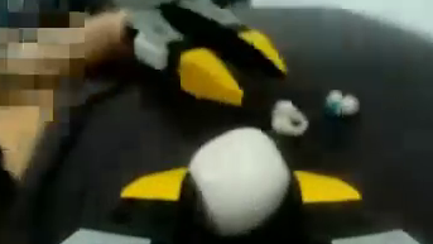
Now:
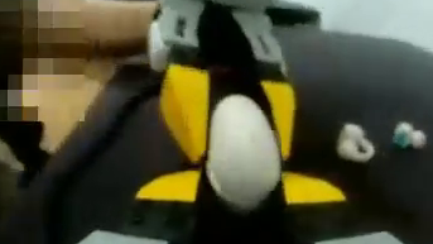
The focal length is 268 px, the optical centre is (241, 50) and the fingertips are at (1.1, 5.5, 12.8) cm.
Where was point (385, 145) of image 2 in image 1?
[317, 116]
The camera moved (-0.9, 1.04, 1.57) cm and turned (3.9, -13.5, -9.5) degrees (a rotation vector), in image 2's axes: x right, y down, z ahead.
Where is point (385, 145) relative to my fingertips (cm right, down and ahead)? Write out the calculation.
In image 1: (317, 116)
Lens distortion: too large to triangulate
Depth by eye ≈ 18.0 cm
Right of the camera ≈ 11.4 cm
Down from the camera ≈ 7.5 cm
Offset = (right, down, depth) - fingertips = (11.4, 7.5, 18.0) - (1.1, 5.5, 12.8) = (10.3, 2.0, 5.2) cm
If I closed now, would that point be between the fingertips? no
